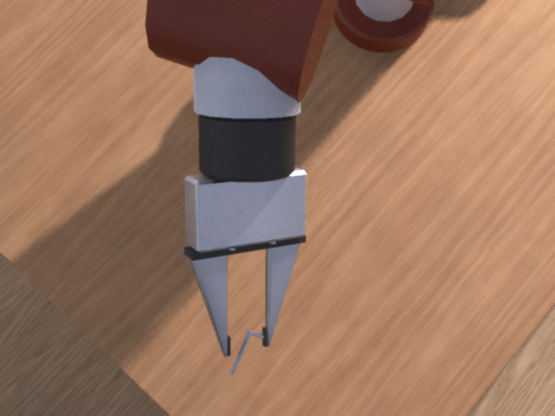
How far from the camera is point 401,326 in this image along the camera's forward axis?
77.5 cm

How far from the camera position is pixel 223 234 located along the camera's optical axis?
1.550 ft

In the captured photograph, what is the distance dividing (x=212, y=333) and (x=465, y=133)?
40.0cm

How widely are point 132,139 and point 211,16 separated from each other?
1.464 ft

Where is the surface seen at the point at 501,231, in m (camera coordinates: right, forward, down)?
(0.272, 0.802, 0.029)

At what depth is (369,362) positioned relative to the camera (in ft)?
2.512

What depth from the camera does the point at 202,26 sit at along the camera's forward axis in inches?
16.44

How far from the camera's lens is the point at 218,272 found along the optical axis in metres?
0.487

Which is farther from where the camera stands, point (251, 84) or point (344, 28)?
point (344, 28)

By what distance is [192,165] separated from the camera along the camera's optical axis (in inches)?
32.48

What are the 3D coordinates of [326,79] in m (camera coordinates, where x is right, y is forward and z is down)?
(0.063, 0.852, -0.166)

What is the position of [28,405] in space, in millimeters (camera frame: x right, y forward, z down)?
(-516, 1367, 408)

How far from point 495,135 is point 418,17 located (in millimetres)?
178

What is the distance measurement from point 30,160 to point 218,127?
0.469 m

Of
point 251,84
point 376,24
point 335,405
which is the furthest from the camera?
point 376,24

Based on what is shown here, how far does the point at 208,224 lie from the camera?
46.5cm

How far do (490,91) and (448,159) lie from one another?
108 mm

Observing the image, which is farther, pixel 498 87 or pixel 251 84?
pixel 498 87

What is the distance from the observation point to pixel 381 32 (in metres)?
0.829

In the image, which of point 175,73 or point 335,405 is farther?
point 175,73

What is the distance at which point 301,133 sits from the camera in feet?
2.736

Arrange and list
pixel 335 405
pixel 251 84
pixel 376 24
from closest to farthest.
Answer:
pixel 251 84
pixel 335 405
pixel 376 24

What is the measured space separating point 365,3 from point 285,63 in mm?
440
